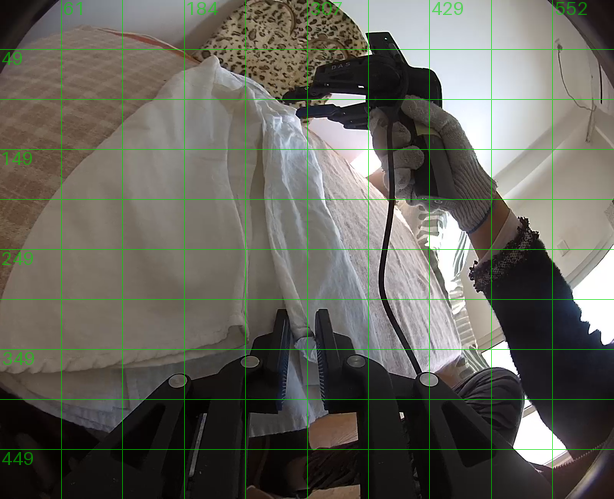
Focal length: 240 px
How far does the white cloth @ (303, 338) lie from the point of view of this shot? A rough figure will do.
It's roughly 12 centimeters from the lens.
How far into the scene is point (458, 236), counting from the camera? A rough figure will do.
Roughly 100 centimeters from the viewpoint.
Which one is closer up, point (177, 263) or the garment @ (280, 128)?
That would be point (177, 263).
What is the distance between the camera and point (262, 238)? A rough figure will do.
Estimated at 16 centimeters.
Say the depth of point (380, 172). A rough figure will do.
Roughly 92 centimeters from the viewpoint.
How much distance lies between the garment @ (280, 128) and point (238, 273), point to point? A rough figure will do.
Best guess: 25 centimeters.
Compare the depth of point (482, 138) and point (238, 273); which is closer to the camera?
Point (238, 273) is nearer.
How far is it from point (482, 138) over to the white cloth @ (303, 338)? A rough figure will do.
Around 126 centimeters.
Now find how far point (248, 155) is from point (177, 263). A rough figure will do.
They're about 15 centimeters apart.
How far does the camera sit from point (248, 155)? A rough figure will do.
Around 21 centimeters.
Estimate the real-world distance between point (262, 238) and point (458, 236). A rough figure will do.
Roughly 117 centimeters in a straight line.
